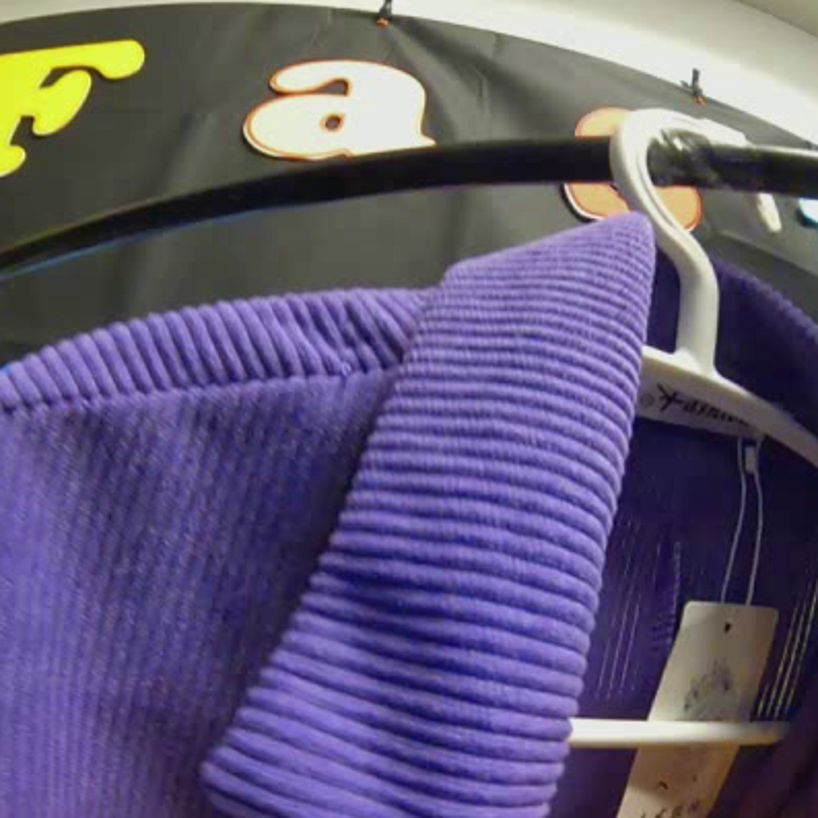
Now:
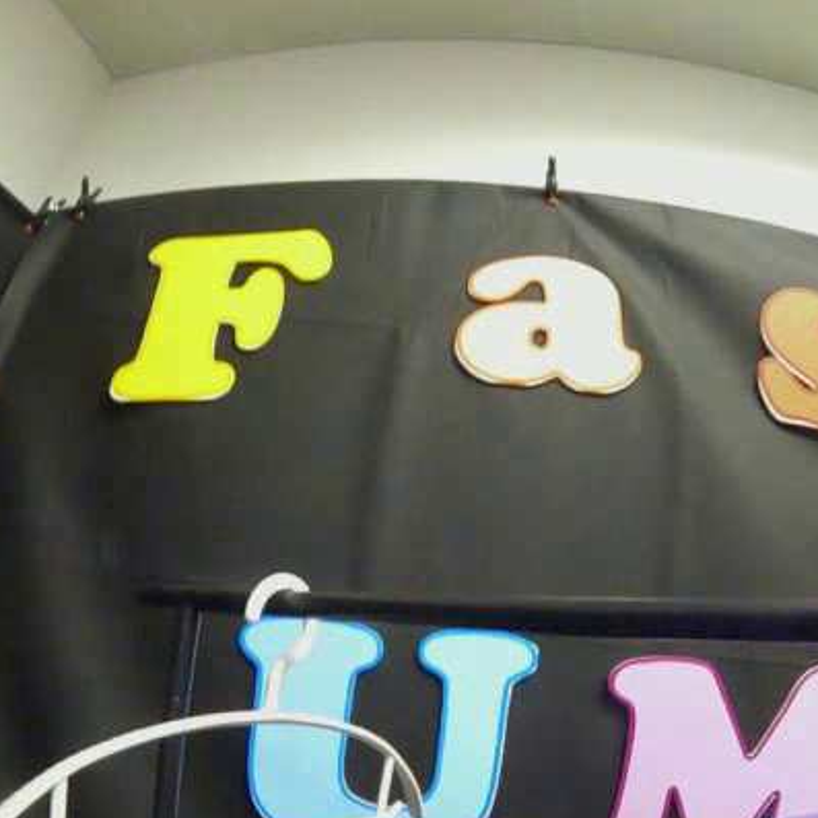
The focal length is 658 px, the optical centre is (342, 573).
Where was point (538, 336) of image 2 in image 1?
[332, 121]
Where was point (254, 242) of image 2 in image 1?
[74, 52]
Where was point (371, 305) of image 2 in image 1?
[171, 97]
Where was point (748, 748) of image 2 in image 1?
hidden
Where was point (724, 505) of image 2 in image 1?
hidden
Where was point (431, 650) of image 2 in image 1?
hidden
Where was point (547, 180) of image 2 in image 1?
[382, 5]
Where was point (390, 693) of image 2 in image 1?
hidden
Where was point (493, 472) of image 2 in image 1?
[255, 239]
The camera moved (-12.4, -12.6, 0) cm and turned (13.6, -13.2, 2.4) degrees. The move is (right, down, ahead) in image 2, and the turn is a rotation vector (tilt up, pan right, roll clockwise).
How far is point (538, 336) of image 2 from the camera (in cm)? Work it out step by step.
Same point in image 1: (332, 121)
Lens distortion: too large to triangulate
Estimated depth ≈ 75.9 cm
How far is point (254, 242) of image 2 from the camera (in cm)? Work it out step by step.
Same point in image 1: (74, 52)
Lens distortion: too large to triangulate
Estimated depth ≈ 85.7 cm
